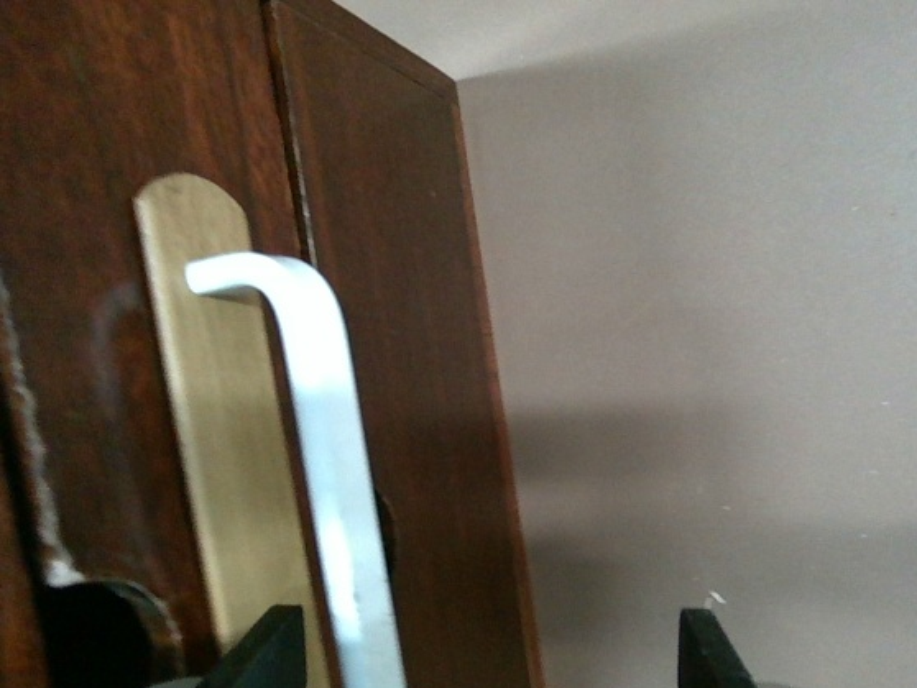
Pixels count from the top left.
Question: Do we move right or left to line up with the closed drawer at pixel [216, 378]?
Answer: left

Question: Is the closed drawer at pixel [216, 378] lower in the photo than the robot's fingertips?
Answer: no

